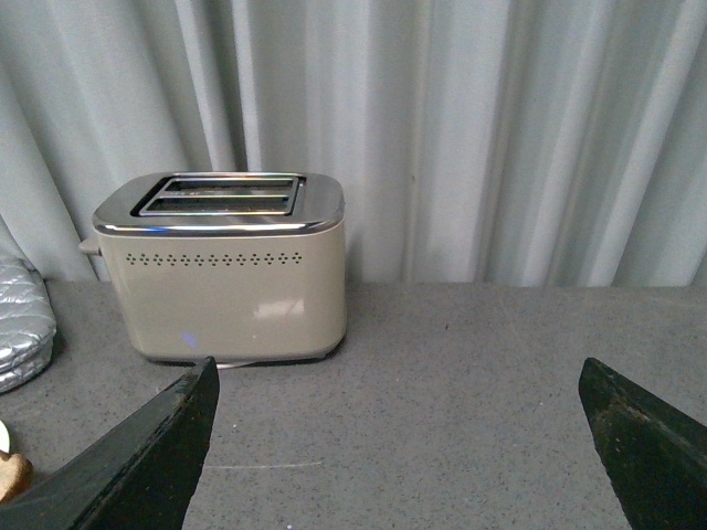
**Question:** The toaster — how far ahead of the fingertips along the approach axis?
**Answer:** 29.6 cm

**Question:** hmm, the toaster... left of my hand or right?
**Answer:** left

